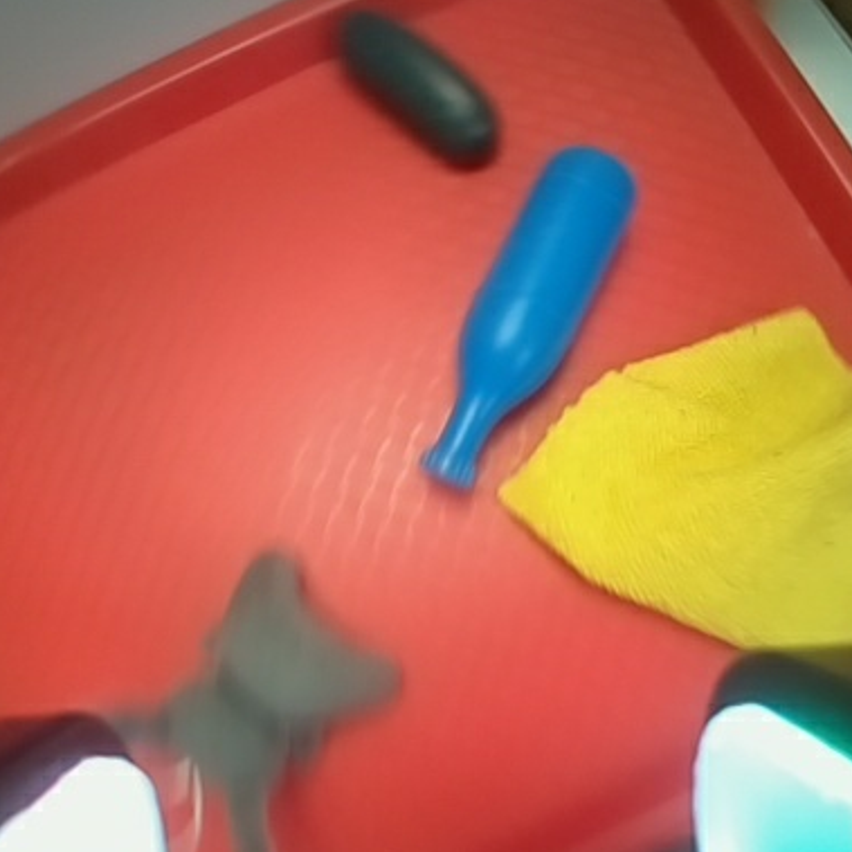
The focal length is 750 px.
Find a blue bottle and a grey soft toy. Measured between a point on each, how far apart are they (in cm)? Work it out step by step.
Blue bottle: pixel (533, 306), depth ≈ 22.8 cm
Grey soft toy: pixel (270, 691), depth ≈ 21.4 cm
Gap across the image ≈ 13.9 cm
Depth gap = 22.8 - 21.4 = 1.4 cm
Straight-line distance = sqrt(gap across the image^2 + depth gap^2) = sqrt(13.9^2 + 1.4^2) = 14.0 cm
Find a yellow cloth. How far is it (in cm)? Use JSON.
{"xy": [745, 502], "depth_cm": 20.7}
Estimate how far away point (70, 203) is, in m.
0.260
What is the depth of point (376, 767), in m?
0.228
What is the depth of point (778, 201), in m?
0.251
